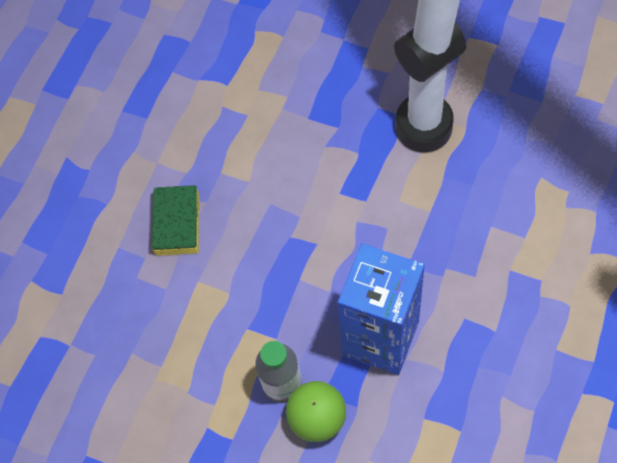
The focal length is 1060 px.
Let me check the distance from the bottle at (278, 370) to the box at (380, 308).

About 0.15m

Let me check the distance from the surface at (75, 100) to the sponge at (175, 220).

About 0.26m

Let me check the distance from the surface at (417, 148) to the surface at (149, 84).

About 0.40m

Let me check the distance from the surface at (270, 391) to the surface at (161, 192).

About 0.32m

